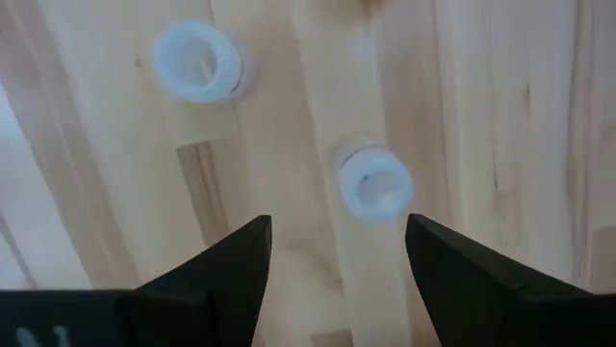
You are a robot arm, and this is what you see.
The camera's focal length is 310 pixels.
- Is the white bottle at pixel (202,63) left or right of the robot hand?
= left
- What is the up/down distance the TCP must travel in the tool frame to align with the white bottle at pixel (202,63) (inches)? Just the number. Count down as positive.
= -2.1
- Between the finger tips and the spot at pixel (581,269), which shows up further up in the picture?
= The finger tips.
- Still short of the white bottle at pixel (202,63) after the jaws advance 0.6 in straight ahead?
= Yes.
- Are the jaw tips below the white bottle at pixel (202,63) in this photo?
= Yes.
